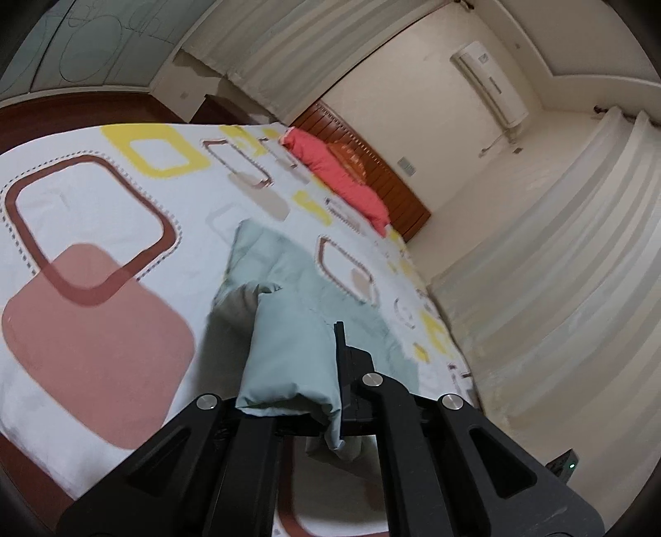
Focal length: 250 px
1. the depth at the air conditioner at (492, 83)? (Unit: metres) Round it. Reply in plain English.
Close to 1.4 metres.
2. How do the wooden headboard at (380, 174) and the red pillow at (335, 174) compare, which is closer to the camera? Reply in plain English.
Pretty sure it's the red pillow.
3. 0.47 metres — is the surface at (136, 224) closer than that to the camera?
Yes.
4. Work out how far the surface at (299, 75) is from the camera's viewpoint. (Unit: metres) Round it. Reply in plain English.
1.5 metres, roughly.
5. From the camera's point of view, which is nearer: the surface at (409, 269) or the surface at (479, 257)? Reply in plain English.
the surface at (479, 257)
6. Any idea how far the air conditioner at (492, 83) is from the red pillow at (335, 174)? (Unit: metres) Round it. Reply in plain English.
My estimate is 1.7 metres.
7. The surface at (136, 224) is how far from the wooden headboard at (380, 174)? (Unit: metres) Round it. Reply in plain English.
About 1.9 metres.
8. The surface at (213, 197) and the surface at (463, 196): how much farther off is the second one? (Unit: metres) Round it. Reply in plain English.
The surface at (463, 196) sits 1.4 metres further back.
